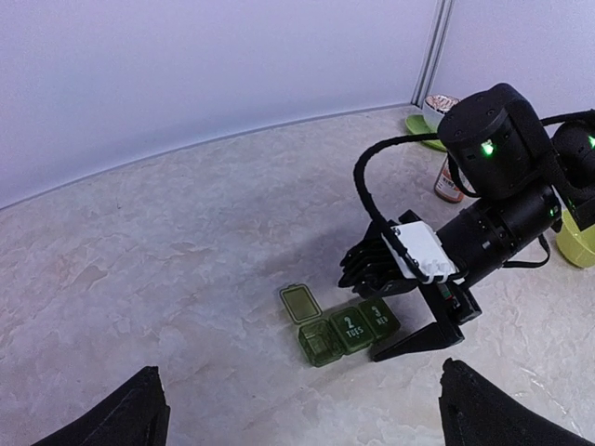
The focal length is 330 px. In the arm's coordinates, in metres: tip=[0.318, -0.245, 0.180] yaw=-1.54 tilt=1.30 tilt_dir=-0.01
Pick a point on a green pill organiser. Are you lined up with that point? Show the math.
Green pill organiser: pixel (339, 327)
Going straight down, the gripper lands: below the image
Offset right in the image ≈ 0.054 m
Offset up in the image ≈ 0.108 m
Image right, in the arm's axes = (cos(yaw), sin(yaw)) = (cos(-1.54), sin(-1.54)) = (0.031, -1.000)
Image up, in the arm's axes = (-sin(yaw), cos(yaw)) = (1.000, 0.031)
Move = offset right · image right + offset up · image up = 0.054 · (0.031, -1.000) + 0.108 · (1.000, 0.031) = (0.110, -0.051) m
Target = tip + move = (0.318, -0.245) + (0.110, -0.051) = (0.428, -0.296) m
Distance to move = √(0.110² + (-0.051)²) = 0.121 m
Lined up (within 0.02 m)? 0.121 ≥ 0.02, so no
